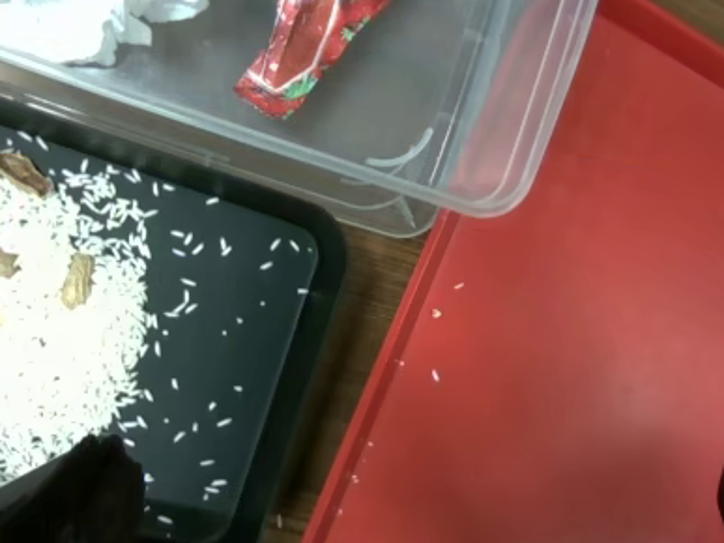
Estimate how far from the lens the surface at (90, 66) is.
The surface at (90, 66) sits about 28.3 centimeters away.
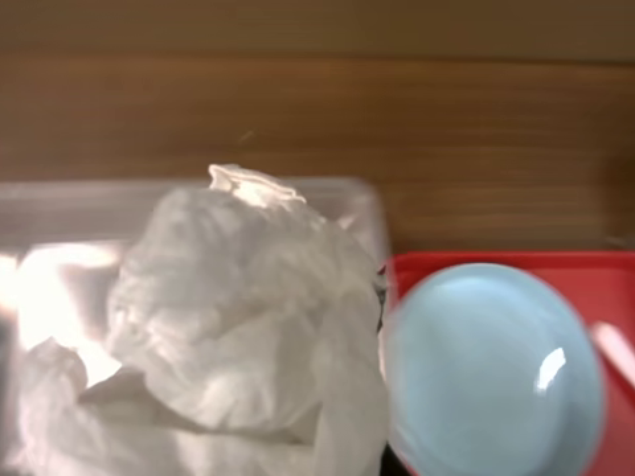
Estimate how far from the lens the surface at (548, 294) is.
The surface at (548, 294) sits about 35.5 centimeters away.
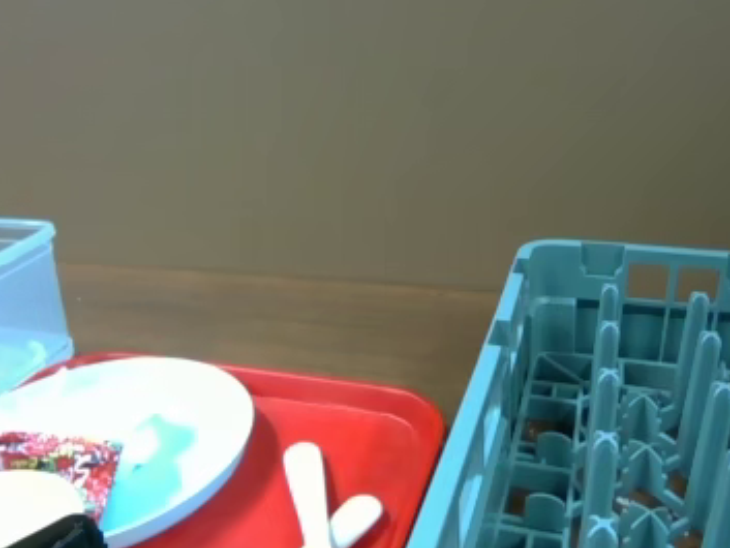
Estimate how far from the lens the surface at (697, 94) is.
The surface at (697, 94) sits about 52.0 centimeters away.
